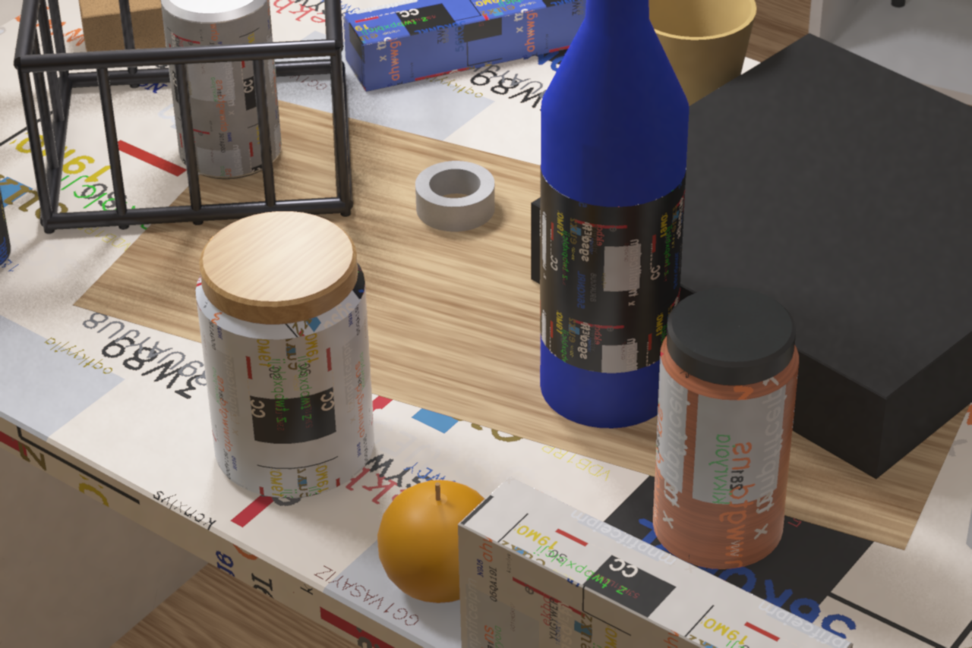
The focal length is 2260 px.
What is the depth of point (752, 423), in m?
1.088
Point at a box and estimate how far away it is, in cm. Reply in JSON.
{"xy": [452, 36], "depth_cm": 151.1}
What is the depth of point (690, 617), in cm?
101.1
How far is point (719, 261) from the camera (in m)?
1.265
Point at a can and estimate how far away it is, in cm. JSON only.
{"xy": [223, 84], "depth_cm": 138.6}
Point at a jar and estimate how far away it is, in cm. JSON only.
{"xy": [724, 427], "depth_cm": 108.8}
